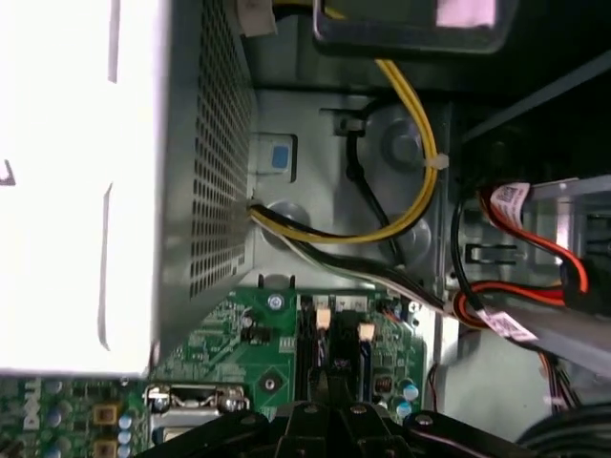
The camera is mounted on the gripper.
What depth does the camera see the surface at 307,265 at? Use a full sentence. The depth of the surface at 307,265 is 21 cm.
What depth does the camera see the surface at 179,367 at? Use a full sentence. The depth of the surface at 179,367 is 20 cm.
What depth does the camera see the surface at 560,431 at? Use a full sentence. The depth of the surface at 560,431 is 15 cm.
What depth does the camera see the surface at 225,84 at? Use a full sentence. The depth of the surface at 225,84 is 10 cm.
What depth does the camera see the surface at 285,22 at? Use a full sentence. The depth of the surface at 285,22 is 13 cm.
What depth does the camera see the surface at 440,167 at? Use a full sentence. The depth of the surface at 440,167 is 13 cm.
